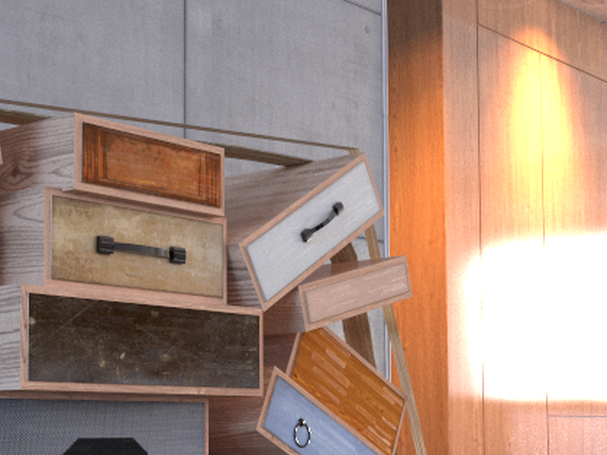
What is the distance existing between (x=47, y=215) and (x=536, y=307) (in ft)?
13.1

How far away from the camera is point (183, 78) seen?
3250 millimetres

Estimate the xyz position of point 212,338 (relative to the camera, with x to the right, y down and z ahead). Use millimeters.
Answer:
(-149, 181, 2081)

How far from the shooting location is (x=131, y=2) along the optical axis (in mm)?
3135

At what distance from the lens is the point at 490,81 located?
546 centimetres

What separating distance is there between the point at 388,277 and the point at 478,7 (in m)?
3.16

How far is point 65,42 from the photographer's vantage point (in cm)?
295

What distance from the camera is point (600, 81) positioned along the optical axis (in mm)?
6284

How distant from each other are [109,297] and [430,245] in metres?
3.29

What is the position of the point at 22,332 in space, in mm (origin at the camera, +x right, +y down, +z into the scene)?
(-395, 147, 1778)

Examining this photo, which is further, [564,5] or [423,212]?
[564,5]

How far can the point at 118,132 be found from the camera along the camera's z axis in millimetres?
1963

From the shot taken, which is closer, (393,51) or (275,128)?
(275,128)

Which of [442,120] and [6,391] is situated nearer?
[6,391]

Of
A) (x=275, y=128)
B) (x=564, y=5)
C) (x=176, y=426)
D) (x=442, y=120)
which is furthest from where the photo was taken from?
(x=564, y=5)

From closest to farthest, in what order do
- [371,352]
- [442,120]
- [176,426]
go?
[176,426] < [371,352] < [442,120]

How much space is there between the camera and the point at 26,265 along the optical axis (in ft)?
6.17

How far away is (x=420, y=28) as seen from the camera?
5264 mm

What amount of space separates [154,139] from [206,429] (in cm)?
51

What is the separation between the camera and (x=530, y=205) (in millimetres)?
5634

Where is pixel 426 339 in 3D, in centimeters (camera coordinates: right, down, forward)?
(48, 44, 506)

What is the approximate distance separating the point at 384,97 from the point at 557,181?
210cm

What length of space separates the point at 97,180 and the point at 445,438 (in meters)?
3.27
